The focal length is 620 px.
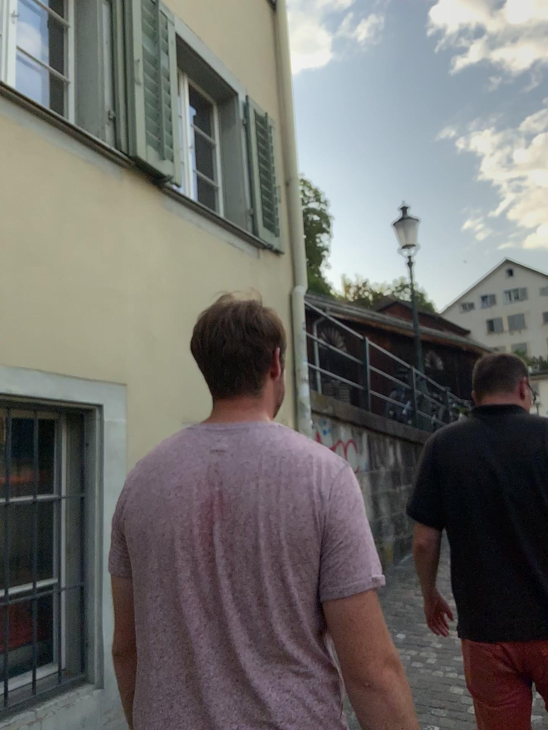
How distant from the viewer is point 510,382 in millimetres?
1962

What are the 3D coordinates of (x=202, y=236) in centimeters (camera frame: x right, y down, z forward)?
(-49, -85, 416)

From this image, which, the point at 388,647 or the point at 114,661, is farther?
the point at 114,661

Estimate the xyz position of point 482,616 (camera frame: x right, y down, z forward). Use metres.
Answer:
(0.59, 0.72, 1.75)

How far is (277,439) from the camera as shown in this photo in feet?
3.59

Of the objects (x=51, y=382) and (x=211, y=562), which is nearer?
(x=211, y=562)

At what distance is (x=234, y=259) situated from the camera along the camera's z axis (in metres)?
4.57

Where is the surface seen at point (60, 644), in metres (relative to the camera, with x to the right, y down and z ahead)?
(-1.03, 1.34, 2.94)

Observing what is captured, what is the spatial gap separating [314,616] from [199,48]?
433 cm

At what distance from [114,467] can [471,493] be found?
1.85 metres

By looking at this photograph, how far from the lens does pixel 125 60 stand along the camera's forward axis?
3.48 m

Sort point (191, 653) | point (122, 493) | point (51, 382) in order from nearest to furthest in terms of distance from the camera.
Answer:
1. point (191, 653)
2. point (122, 493)
3. point (51, 382)

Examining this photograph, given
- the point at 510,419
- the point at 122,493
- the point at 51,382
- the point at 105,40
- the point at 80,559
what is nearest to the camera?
the point at 122,493

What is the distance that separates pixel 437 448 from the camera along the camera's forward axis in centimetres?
194

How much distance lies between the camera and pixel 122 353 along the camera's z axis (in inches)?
129

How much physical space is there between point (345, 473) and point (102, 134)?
2955 mm

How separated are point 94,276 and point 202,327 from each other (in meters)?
2.17

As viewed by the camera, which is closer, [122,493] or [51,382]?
[122,493]

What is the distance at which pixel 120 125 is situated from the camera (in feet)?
11.3

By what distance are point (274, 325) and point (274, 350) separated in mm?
53

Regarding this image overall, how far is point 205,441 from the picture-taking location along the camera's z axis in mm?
1100

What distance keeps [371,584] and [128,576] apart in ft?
1.37

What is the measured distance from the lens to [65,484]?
3.10 meters
